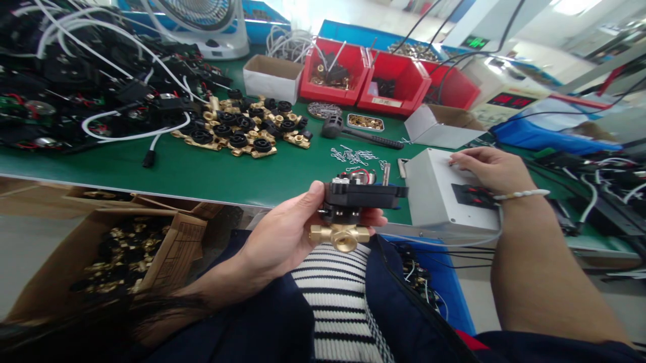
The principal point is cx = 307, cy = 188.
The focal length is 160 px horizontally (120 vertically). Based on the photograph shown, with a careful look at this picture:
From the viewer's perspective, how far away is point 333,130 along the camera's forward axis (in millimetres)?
366

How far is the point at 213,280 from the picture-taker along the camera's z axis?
0.136 metres

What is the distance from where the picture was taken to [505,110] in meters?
0.438

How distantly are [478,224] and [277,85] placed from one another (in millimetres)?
552

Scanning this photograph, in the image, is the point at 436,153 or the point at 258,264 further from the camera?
the point at 436,153

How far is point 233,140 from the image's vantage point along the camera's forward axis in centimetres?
29.7

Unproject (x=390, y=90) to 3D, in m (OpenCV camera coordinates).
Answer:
(0.284, -0.444, 0.544)

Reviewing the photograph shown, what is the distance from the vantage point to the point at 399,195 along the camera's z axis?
11.0cm

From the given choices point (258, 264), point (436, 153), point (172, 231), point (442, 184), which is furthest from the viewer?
point (172, 231)

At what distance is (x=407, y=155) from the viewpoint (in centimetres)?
40.4

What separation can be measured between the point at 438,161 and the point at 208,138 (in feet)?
1.424

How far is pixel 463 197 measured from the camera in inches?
10.00

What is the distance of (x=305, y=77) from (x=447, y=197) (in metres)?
0.480

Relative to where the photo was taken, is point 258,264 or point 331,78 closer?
point 258,264

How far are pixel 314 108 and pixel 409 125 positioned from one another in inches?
10.98

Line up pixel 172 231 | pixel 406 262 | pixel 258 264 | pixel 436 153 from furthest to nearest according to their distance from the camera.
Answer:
pixel 406 262 > pixel 172 231 > pixel 436 153 > pixel 258 264

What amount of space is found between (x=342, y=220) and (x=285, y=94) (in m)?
0.471

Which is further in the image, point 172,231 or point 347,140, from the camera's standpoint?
point 172,231

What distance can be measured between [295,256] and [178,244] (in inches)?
19.63

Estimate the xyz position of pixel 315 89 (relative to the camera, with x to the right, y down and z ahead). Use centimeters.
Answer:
(2.1, -34.8, 42.5)

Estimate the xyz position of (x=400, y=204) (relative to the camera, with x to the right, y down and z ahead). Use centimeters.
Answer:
(18.6, 4.6, 32.0)

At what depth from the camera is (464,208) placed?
24.5cm

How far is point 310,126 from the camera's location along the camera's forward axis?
435 mm
